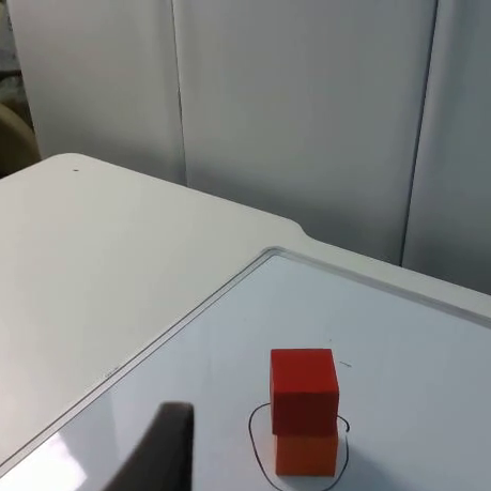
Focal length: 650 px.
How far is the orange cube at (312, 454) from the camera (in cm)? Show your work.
Actual span ≈ 5.0 cm
Edge pixels: (275, 454), (336, 454)
Span in pixels = 336 - 275 = 61 px
Distance from the camera = focal length × actual span / span in pixels = 650 × 5.0 / 61 = 53.3 cm
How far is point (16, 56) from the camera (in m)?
1.244
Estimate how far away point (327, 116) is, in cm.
86.4
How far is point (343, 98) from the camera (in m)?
0.836
